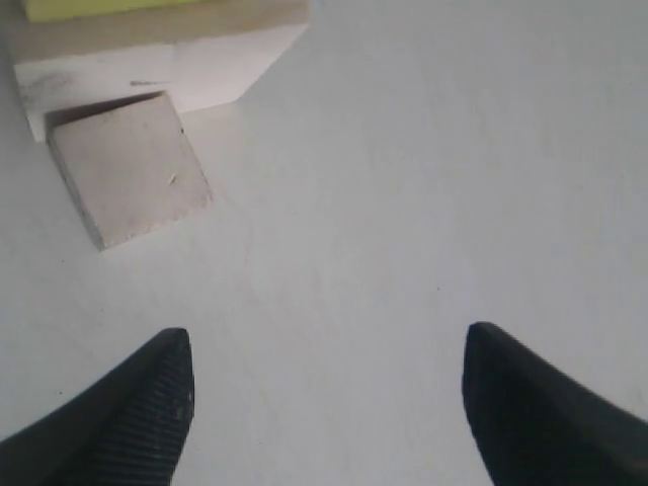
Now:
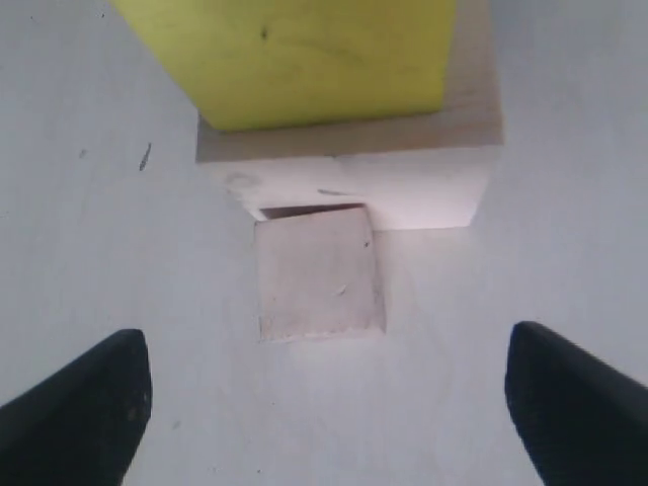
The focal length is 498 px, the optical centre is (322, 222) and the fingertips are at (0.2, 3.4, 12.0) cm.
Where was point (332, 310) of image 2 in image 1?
[168, 199]
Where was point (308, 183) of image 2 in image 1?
[123, 76]
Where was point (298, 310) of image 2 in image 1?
[134, 208]
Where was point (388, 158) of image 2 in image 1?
[224, 43]
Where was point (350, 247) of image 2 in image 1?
[168, 136]
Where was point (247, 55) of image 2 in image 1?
out of view
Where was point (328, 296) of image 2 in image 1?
[160, 187]
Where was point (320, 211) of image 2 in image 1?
[123, 105]
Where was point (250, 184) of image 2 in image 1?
[61, 84]
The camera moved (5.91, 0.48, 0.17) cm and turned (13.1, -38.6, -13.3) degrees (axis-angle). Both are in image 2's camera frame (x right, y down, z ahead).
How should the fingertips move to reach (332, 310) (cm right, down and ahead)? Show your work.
Match in image 1: (168, 199)
Lens distortion: small
Without the rotation = (168, 199) rotated by (-13.1, 38.6, 13.3) degrees = (512, 324)
Shift in x = 512 − 332 = 180 px
Pixels from centre = 512 − 322 = 190 px
Depth = (focal length × move right − pixels from centre × move ahead) ÷ shift = (498 × 5.91 − 190 × 0.17) ÷ 180 = (2943.18 − 32.3) ÷ 180 = 2910.88 ÷ 180 = 16.2 cm
Right of the camera = (x − centre x) × depth ÷ focal length = (332 − 322) × 16.2 ÷ 498 = 0.3 cm
Down from the camera = (y − centre y) × depth ÷ focal length = (310 − 222) × 16.2 ÷ 498 = 2.9 cm
Offset = (right, down, depth) − fingertips = (0.3, 2.9, 16.2) − (0.2, 3.4, 12.0) = (0.1, -0.5, 4.2) cm
Between the fingers? no
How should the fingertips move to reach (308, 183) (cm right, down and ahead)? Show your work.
Match in image 1: (123, 76)
Lens distortion: small
Without the rotation = (123, 76) rotated by (-13.1, 38.6, 13.3) degrees = (496, 198)
Shift in x = 496 − 308 = 188 px
Pixels from centre = 496 − 322 = 174 px
Depth = (focal length × move right − pixels from centre × move ahead) ÷ shift = (498 × 5.91 − 174 × 0.17) ÷ 188 = (2943.18 − 29.58) ÷ 188 = 2913.6 ÷ 188 = 15.5 cm
Right of the camera = (x − centre x) × depth ÷ focal length = (308 − 322) × 15.5 ÷ 498 = -0.4 cm
Down from the camera = (y − centre y) × depth ÷ focal length = (183 − 222) × 15.5 ÷ 498 = -1.2 cm
Offset = (right, down, depth) − fingertips = (-0.4, -1.2, 15.5) − (0.2, 3.4, 12.0) = (-0.6, -4.6, 3.5) cm
Between the fingers? no
